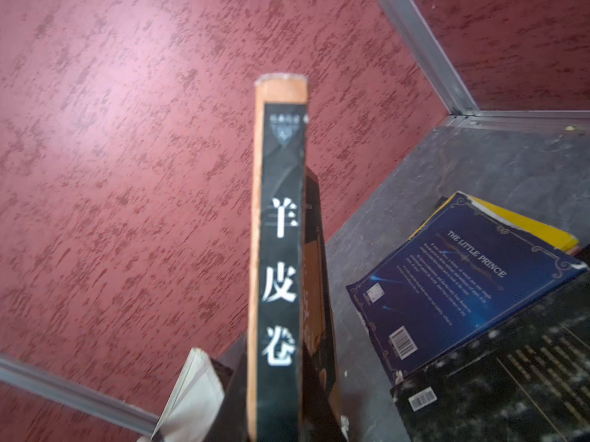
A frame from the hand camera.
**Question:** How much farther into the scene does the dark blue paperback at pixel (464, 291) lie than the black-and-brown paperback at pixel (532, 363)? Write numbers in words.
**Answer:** Three inches.

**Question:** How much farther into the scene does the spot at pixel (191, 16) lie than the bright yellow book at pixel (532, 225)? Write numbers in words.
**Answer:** Five inches.

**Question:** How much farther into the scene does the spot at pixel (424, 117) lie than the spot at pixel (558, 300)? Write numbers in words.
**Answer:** Fifteen inches.

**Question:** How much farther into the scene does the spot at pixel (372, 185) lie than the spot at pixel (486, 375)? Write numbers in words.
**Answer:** Sixteen inches.

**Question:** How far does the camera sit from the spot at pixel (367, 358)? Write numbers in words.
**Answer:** Sixteen inches.

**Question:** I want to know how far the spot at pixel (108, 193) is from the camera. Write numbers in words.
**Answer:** Twenty inches.

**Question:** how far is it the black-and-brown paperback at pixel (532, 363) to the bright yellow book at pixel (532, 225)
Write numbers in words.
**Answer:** Six inches.

